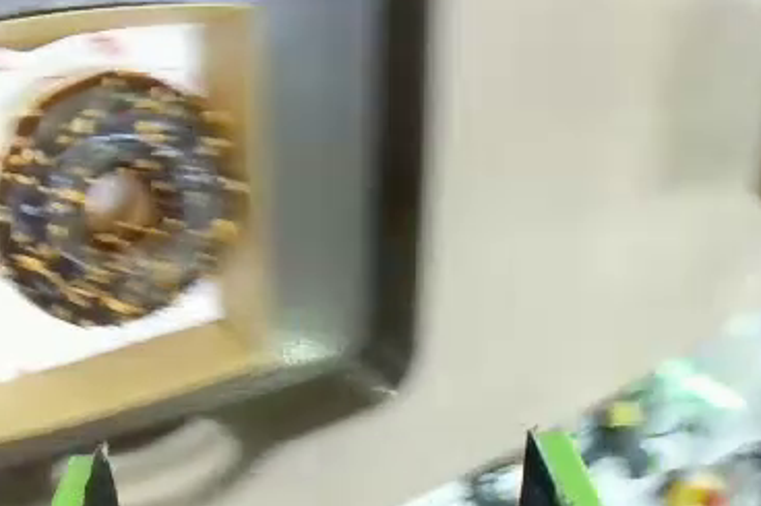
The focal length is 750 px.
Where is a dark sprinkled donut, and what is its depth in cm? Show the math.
Location: (112, 269)
Opposite edges: (80, 82), (148, 312)
Size in the image = sqrt((148 - 80)^2 + (312 - 82)^2) = 240 px
Physical size ≈ 8.6 cm
Distance from the camera = focal length * physical size / size in the image = 750 * 8.6 / 240 = 26.9 cm
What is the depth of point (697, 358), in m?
0.947
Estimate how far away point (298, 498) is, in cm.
40.1
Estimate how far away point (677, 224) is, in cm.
55.6
